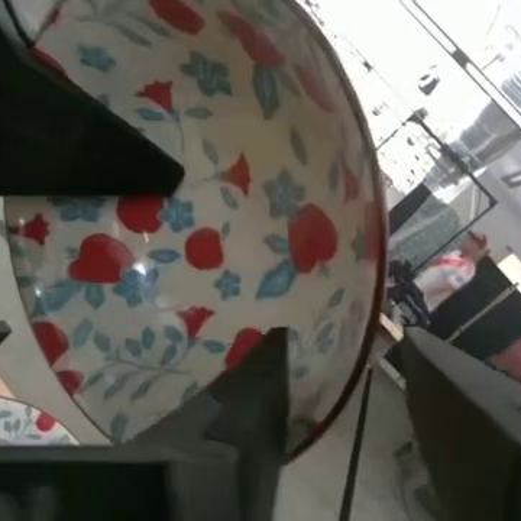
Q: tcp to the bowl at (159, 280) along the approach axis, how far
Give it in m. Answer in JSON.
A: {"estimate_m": 0.045}
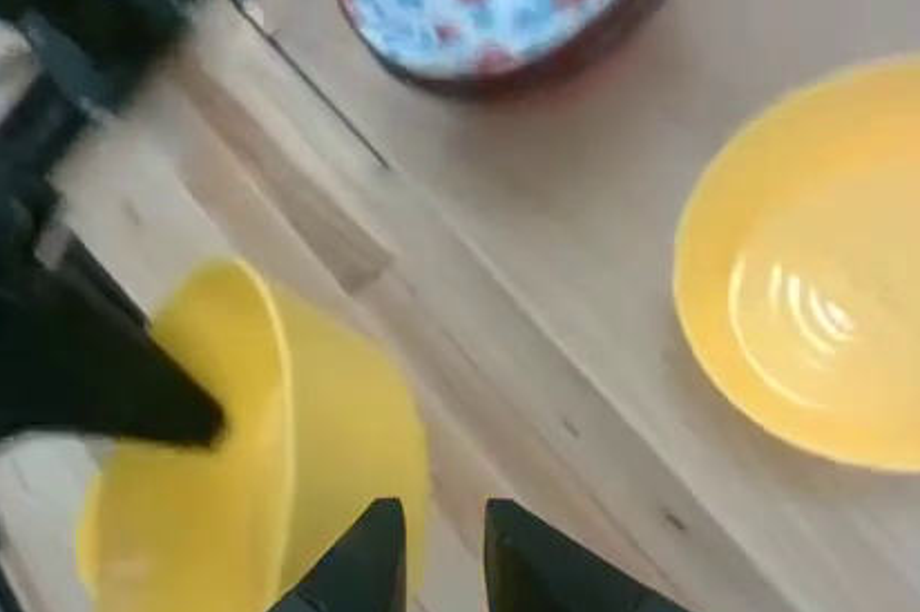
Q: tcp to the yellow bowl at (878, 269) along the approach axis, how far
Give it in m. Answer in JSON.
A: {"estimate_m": 0.134}
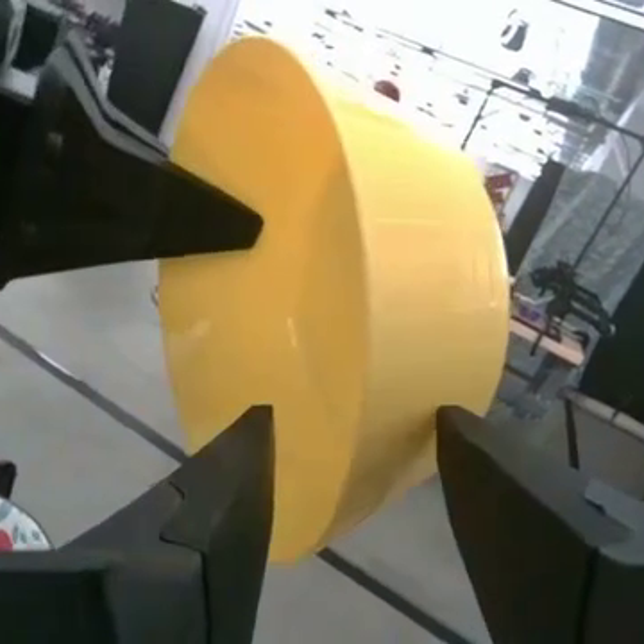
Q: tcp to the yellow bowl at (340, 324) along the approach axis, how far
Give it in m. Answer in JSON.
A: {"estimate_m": 0.052}
